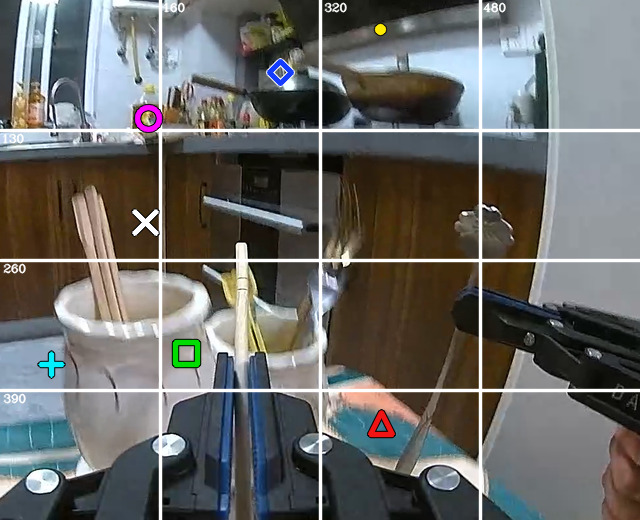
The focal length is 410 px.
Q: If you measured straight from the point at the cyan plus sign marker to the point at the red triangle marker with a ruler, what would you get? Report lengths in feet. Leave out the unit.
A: 4.4
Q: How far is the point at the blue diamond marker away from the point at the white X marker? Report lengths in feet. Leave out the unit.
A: 3.0
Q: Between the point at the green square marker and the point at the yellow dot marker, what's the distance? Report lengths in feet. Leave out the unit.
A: 4.5
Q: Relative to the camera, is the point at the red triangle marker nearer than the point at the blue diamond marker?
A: yes
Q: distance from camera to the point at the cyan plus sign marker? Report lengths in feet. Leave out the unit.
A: 3.9
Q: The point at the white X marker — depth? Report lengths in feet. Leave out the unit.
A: 5.0
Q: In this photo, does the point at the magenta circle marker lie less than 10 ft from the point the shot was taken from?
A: yes
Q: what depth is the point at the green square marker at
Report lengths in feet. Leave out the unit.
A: 0.6
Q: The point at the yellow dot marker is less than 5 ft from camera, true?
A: yes
